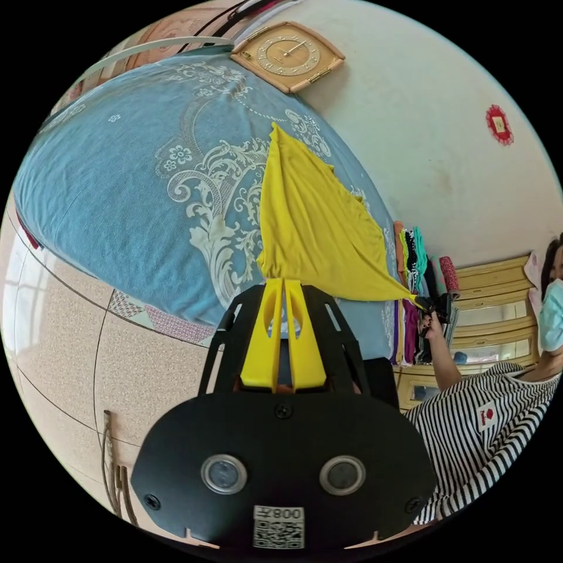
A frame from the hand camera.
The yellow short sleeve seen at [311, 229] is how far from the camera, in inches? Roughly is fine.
about 16in
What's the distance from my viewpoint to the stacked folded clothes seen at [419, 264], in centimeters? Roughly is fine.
about 92cm
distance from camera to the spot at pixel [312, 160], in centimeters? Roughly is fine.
about 44cm
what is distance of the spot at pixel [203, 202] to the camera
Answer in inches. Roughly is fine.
about 9in
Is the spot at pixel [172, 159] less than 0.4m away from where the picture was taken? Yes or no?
yes
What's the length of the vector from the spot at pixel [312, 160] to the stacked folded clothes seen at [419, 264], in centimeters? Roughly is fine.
about 102cm
